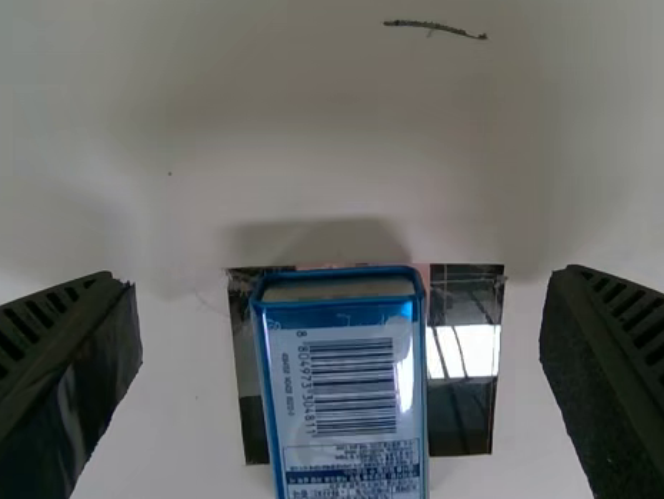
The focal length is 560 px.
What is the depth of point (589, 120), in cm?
12.9
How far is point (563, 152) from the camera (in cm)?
13.1
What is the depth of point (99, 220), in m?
0.133
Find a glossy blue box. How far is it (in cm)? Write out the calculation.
Location: (351, 429)
Endpoints: (266, 422), (425, 414)
Span in the image = √((425 − 266)² + (422 − 414)²) = 159 px
True span ≈ 3.7 cm
Depth = focal length × true span / span in the image = 560 × 3.7 / 159 = 13.0 cm
